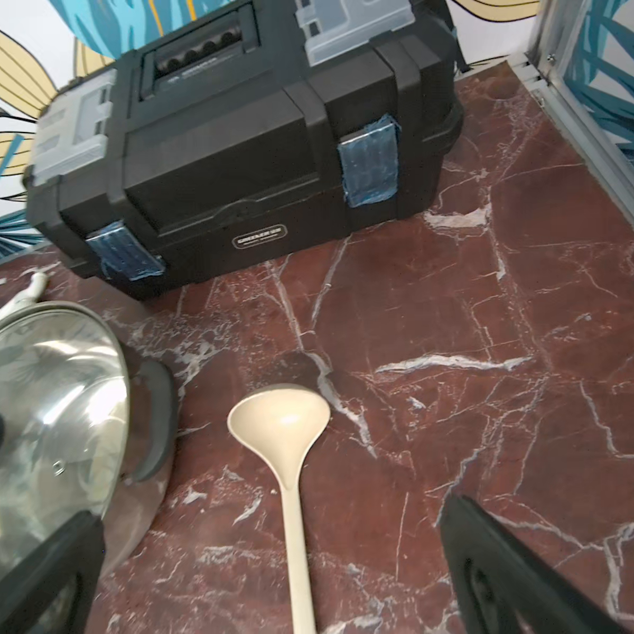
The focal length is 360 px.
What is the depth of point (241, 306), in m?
0.430
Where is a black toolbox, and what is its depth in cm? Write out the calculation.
Location: (238, 148)
Endpoints: (26, 200), (454, 66)
Apparent span = sqrt((454 - 26)^2 + (200 - 66)^2) = 448 px
Actual span: about 38.3 cm
Distance from the camera = focal length * actual span / apparent span = 360 * 38.3 / 448 = 30.8 cm
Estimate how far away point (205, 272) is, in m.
0.437
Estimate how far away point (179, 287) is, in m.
0.471
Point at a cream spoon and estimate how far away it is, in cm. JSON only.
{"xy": [291, 494], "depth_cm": 32.1}
